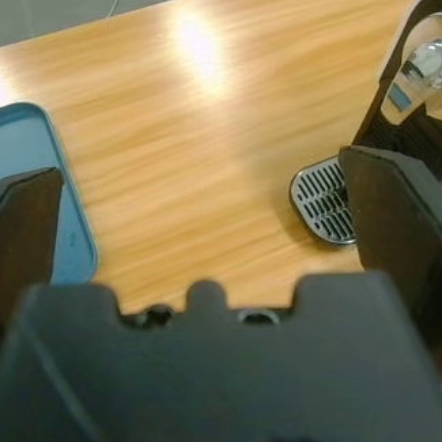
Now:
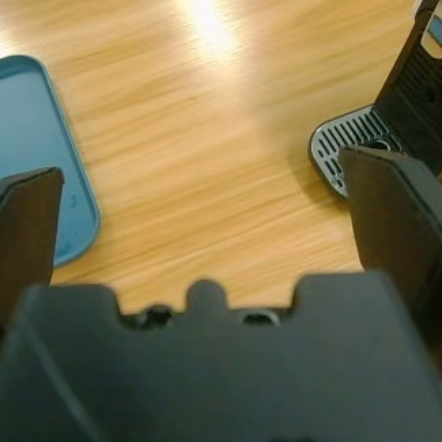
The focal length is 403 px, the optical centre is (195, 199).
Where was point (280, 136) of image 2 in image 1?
[264, 179]
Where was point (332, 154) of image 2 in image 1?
[310, 198]
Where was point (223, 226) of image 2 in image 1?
[212, 264]
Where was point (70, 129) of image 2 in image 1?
[69, 172]
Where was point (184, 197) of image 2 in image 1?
[175, 237]
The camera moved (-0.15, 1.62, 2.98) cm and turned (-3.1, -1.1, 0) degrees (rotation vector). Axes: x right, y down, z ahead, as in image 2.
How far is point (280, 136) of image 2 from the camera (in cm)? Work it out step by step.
In image 1: (264, 179)
Lens distortion: small
With the camera's turn undone = (264, 179) rotated by (3.1, 1.1, 0) degrees = (272, 157)
Disparity in y = 157 - 136 = 21 px
Pixels from centre = 157 - 199 = -42 px
Depth = (focal length · move down - pixels from centre · move ahead) / disparity = (403 · 1.62 - (-42) · 2.98) / 21 = (652.86 - (-125.16)) / 21 = 778.02 / 21 = 37.0 cm
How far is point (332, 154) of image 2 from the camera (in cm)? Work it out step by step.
In image 1: (310, 198)
Lens distortion: small
With the camera's turn undone = (310, 198) rotated by (3.1, 1.1, 0) degrees = (319, 176)
Disparity in y = 176 - 154 = 22 px
Pixels from centre = 176 - 199 = -23 px
Depth = (focal length · move down - pixels from centre · move ahead) / disparity = (403 · 1.62 - (-23) · 2.98) / 22 = (652.86 - (-68.54)) / 22 = 721.4 / 22 = 32.8 cm
